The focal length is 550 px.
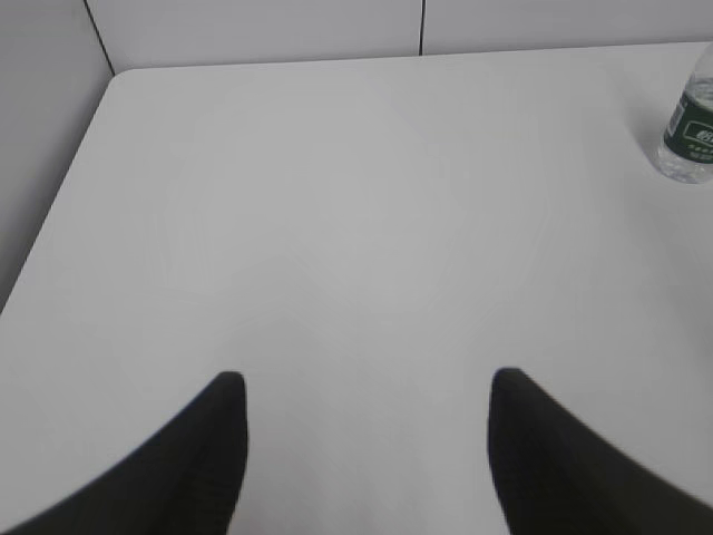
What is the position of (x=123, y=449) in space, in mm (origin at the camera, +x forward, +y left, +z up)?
(361, 153, -131)

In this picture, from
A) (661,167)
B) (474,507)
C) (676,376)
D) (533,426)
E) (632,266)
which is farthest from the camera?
(661,167)

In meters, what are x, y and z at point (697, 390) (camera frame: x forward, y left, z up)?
(0.378, -0.233, -0.097)

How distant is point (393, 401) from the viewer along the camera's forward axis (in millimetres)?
378

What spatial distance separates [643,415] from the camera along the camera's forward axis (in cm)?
36.7

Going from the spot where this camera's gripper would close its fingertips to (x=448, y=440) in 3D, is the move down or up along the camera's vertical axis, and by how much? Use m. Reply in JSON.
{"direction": "down", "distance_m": 0.089}

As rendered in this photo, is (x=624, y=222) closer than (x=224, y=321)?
No

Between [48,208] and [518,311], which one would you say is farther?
[48,208]

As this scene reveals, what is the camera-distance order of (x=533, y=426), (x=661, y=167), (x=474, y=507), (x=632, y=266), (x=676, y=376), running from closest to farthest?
(x=533, y=426) < (x=474, y=507) < (x=676, y=376) < (x=632, y=266) < (x=661, y=167)

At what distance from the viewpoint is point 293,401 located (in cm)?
38.0

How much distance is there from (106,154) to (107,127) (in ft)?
0.16

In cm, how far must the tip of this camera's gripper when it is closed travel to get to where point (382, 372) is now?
27.8

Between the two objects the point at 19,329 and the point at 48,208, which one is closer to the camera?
the point at 19,329

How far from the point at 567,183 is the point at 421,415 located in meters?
0.28

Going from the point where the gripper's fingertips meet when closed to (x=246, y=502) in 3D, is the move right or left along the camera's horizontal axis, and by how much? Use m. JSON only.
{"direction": "left", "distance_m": 0.070}

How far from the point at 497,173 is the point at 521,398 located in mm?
458

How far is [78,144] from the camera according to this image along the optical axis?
2.009 feet

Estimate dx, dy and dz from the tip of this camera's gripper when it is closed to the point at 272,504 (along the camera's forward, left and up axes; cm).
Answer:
(21.6, 5.4, -12.0)

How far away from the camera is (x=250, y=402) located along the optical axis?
38.1 centimetres

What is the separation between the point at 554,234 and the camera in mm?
478

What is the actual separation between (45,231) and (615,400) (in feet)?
1.60

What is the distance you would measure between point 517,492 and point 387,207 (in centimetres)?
41.3

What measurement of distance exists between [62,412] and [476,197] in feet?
1.23

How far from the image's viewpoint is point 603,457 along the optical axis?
0.274 ft

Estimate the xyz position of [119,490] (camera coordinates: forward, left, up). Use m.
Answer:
(0.076, 0.032, -0.033)

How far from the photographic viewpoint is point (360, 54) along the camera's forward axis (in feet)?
2.28

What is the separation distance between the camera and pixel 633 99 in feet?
2.00
